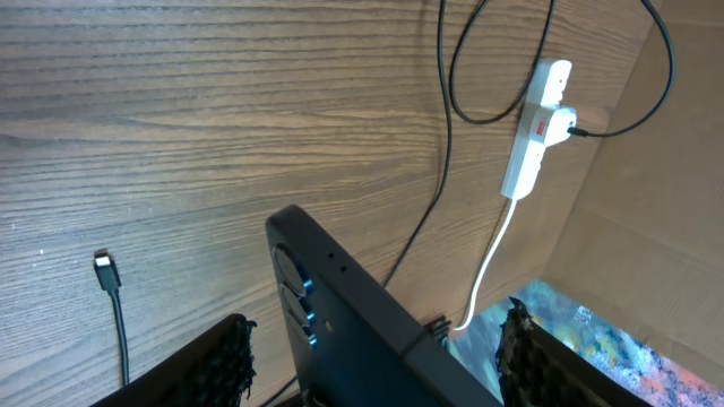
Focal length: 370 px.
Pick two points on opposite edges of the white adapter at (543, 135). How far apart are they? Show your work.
Actual size ≈ 20.2 cm
Edges: (528, 193), (563, 60)
Apparent size = √((563 − 528)² + (193 − 60)²) = 138 px
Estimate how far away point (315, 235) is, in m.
0.088
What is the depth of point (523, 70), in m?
0.472
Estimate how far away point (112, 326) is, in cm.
28.0
